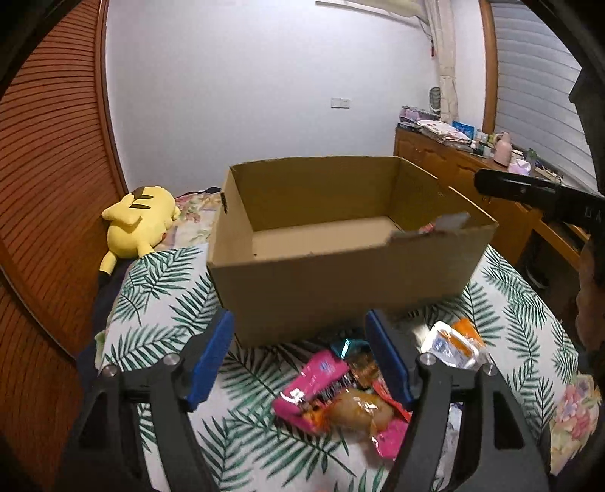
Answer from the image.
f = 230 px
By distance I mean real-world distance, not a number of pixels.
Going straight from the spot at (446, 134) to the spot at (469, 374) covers 182.9 centimetres.
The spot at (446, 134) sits 129.8 centimetres from the camera.
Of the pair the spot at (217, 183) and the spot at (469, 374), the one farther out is the spot at (217, 183).
